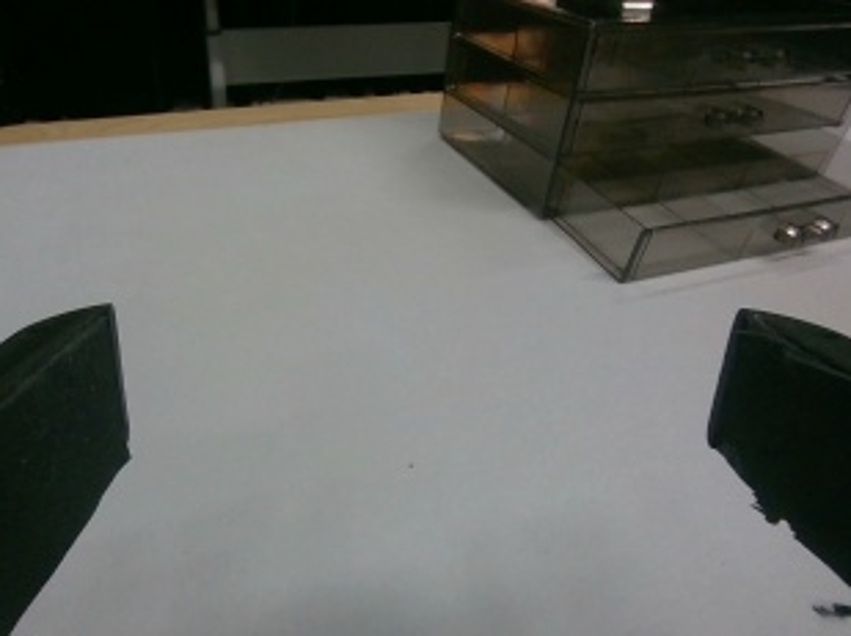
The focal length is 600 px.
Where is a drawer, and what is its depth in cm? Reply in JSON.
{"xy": [659, 59], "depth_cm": 30.8}
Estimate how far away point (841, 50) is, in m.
0.35
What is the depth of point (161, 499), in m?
0.19
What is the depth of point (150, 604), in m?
0.16
